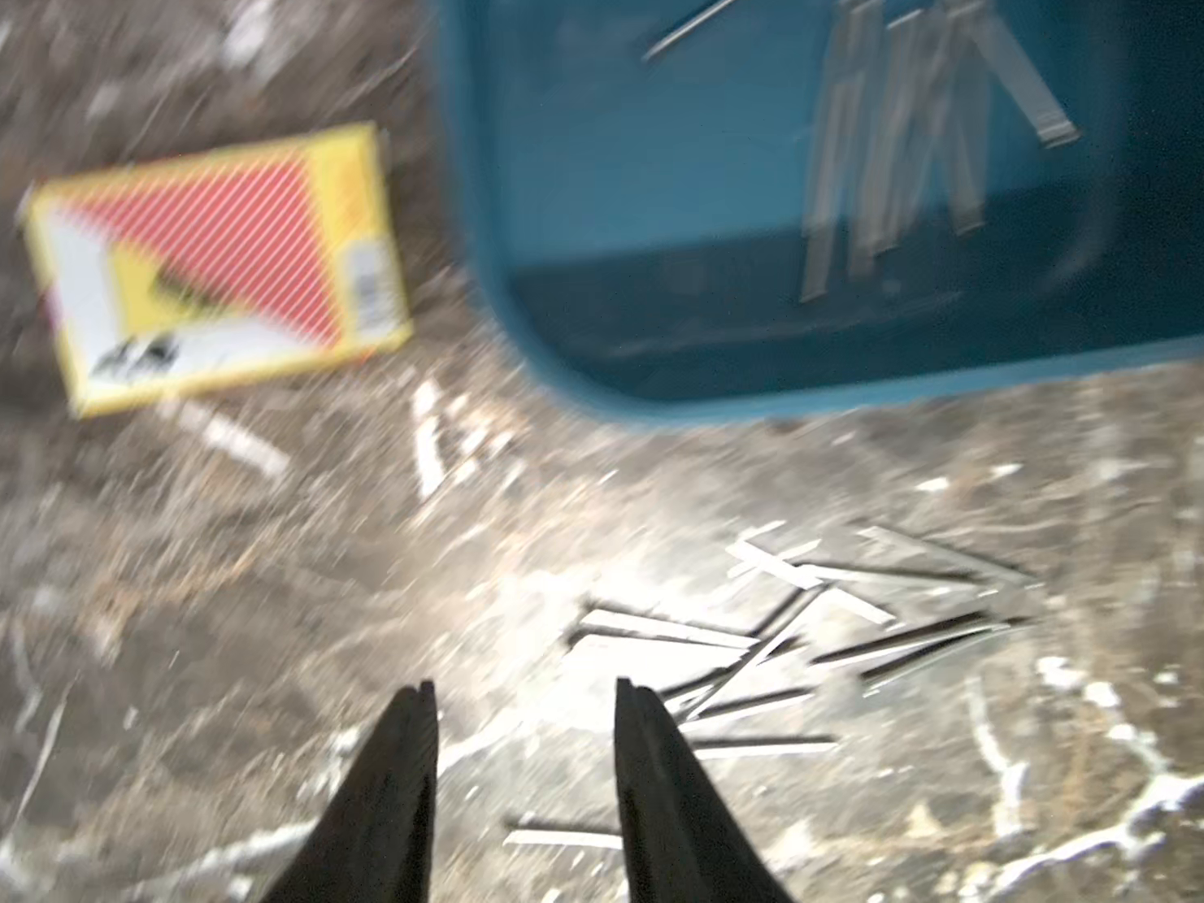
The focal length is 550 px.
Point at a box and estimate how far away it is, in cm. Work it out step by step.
Position in the image: (215, 267)
Edge pixels: (46, 303), (392, 235)
Span in the image = sqrt((392 - 46)^2 + (303 - 235)^2) = 353 px
Actual span: about 11.1 cm
Distance = focal length * actual span / span in the image = 550 * 11.1 / 353 = 17.3 cm
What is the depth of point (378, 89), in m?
0.19
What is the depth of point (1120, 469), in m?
0.21
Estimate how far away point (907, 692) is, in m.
0.22
